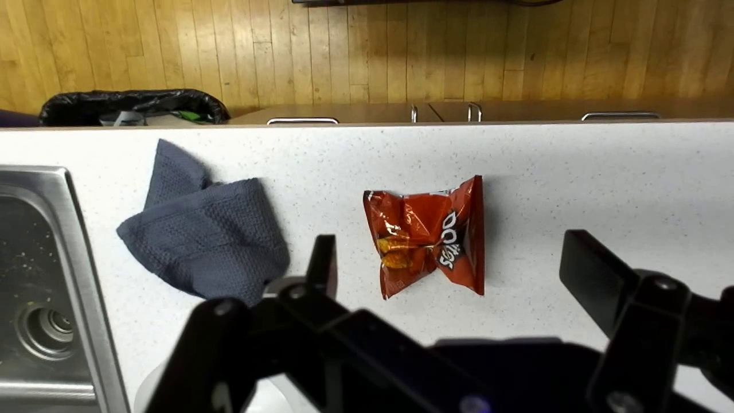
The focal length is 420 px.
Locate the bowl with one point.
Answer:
[268, 399]

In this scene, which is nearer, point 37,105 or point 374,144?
point 374,144

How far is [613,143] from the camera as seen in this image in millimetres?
446

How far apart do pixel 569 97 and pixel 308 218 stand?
3.785ft

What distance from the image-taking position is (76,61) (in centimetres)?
137.0

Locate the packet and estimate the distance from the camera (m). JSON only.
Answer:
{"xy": [425, 234], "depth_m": 0.444}

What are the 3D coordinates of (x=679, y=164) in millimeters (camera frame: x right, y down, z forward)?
(328, -45, 447)

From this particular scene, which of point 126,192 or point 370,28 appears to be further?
point 370,28

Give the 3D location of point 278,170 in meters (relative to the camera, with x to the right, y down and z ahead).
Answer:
(-0.104, -0.042, 0.481)

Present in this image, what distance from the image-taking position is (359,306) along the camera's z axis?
52.4cm

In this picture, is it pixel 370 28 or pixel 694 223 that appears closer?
pixel 694 223

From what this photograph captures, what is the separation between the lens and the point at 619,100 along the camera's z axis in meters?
1.325

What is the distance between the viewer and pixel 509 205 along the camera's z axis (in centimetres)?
47.4

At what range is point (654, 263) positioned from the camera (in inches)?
18.91

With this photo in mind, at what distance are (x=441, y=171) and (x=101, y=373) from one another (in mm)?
538

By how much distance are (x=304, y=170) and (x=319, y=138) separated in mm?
40

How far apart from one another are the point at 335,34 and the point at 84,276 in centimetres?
103.6

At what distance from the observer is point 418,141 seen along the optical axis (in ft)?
1.517

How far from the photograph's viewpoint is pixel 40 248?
536 mm
